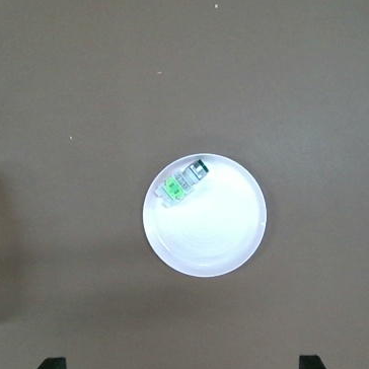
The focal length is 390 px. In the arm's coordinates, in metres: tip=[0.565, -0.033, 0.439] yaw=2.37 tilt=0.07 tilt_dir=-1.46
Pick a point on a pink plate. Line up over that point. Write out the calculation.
Pink plate: pixel (218, 240)
Spot straight below the gripper: (215, 238)
Error right in the image ≈ 0.004 m
Error up in the image ≈ -0.003 m
Image right, in the arm's axes = (cos(yaw), sin(yaw)) = (cos(2.37), sin(2.37)) = (-0.717, 0.697)
Image up, in the arm's axes = (-sin(yaw), cos(yaw)) = (-0.697, -0.717)
Move = error right × image right + error up × image up = 0.004 × (-0.717, 0.697) + (-0.003) × (-0.697, -0.717) = (-0.001, 0.005) m
Goal = tip + move = (0.565, -0.033) + (-0.001, 0.005) = (0.564, -0.028) m
Distance to move = √((-0.001)² + 0.005²) = 0.005 m
Lined up to begin with (within 0.02 m)? 0.005 < 0.02, so yes
